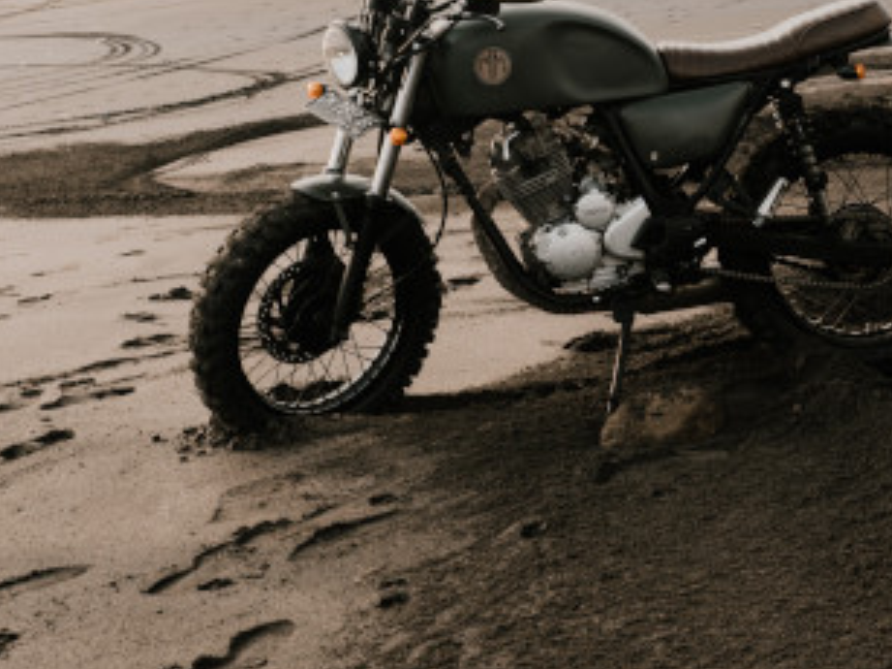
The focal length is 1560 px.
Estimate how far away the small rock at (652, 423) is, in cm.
397.1
